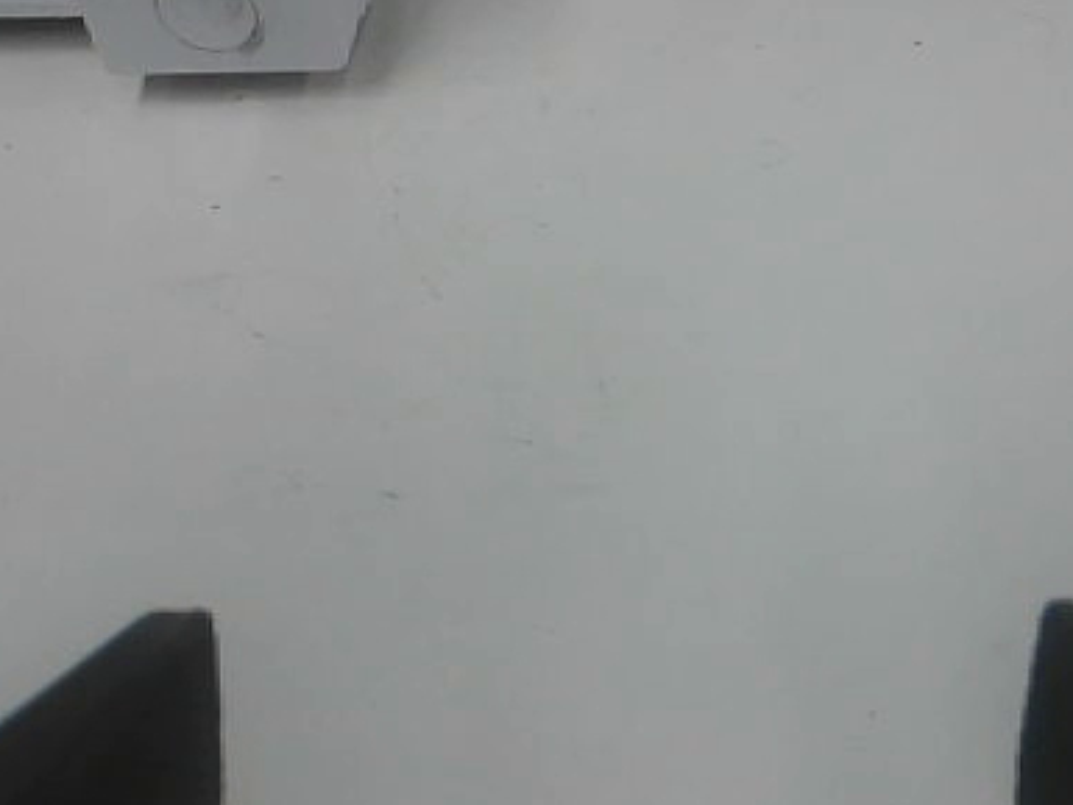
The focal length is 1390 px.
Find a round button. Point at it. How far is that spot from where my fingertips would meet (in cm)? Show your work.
Where the fingertips would meet: at (623, 705), depth ~ 12.0 cm
Round button: at (204, 6), depth ~ 49.9 cm
Ahead = object depth - fingertip depth = 49.9 - 12.0 = 37.9 cm
Right of the fingertips ~ -14.9 cm
Down from the fingertips ~ -15.2 cm
Straight-line distance = sqrt(ahead**2 + right**2 + down**2) = sqrt(37.9**2 + (-14.9)**2 + (-15.2)**2) = 43.5 cm
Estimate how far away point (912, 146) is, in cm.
51.0
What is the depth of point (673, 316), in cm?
46.3
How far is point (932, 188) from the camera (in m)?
0.497
